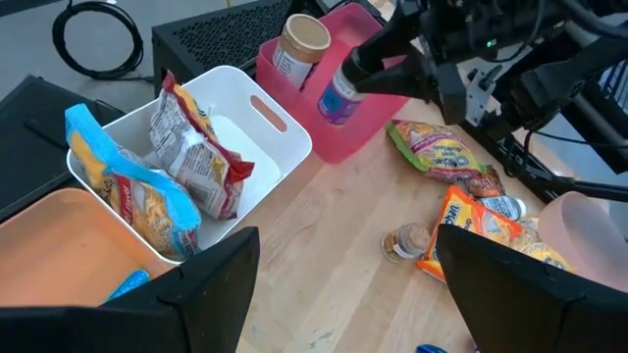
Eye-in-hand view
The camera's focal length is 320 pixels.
[request] Which direction, left or right from the camera's perspective, does the spice jar located at (406, 240) travel if someone pushes it directly toward the ramen packet located at (142, 194)?
[reply] Left.
[request] Which way should the gripper move sideways to bump into the ramen packet located at (142, 194), left or right, from the camera's view?
[reply] Left.
[request] After exchanging the positions of the ramen packet located at (142, 194) and the spice jar located at (406, 240), would the camera see the spice jar located at (406, 240) as the nearer of the two?
[reply] Yes.
[request] Subtracting the camera distance of the spice jar located at (406, 240) from that of the ramen packet located at (142, 194), is the result negative or positive?
[reply] Negative.
[request] To get closer to the spice jar located at (406, 240), which way should the gripper slide sideways in the camera's view, right or left?
[reply] Right.
